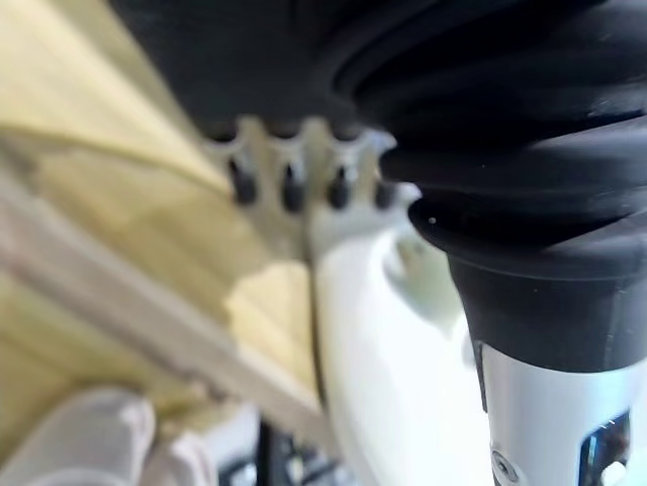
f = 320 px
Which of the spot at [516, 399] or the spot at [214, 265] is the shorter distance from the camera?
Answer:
spot at [516, 399]
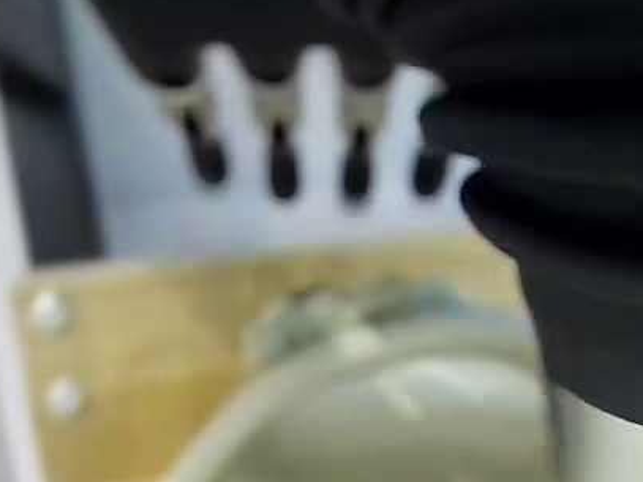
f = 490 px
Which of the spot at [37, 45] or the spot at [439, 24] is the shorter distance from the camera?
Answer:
spot at [439, 24]
